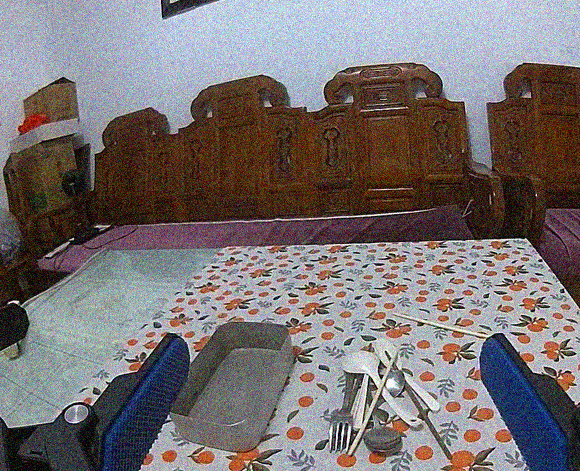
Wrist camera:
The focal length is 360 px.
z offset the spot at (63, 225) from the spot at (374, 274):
1.1 m
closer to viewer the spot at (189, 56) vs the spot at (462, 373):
the spot at (462, 373)
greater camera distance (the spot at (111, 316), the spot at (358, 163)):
the spot at (358, 163)
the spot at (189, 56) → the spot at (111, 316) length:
1.5 m
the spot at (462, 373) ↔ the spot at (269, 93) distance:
1.5 m
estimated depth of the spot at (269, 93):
1.6 m
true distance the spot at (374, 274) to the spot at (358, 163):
0.9 m
